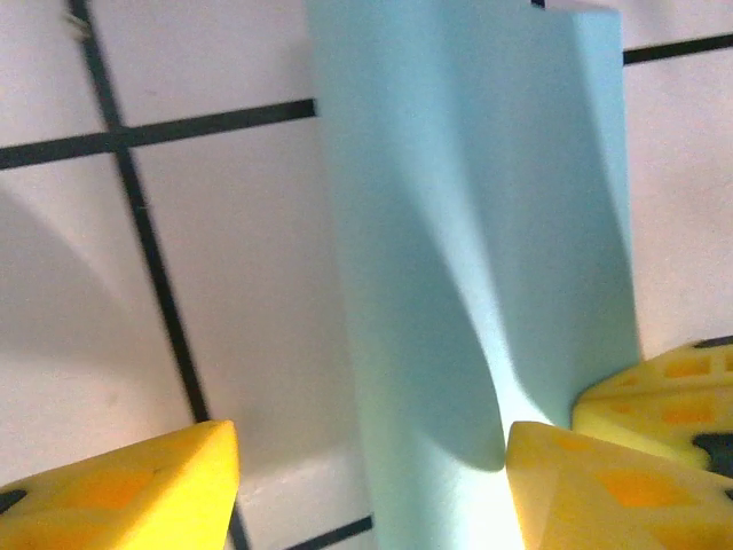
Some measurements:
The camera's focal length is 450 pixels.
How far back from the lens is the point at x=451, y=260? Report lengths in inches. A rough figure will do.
4

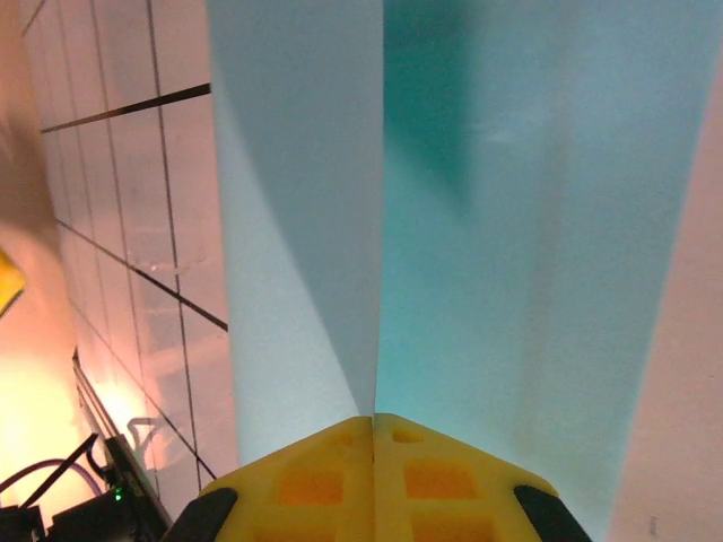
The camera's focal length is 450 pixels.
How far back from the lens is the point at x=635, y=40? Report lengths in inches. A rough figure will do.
3

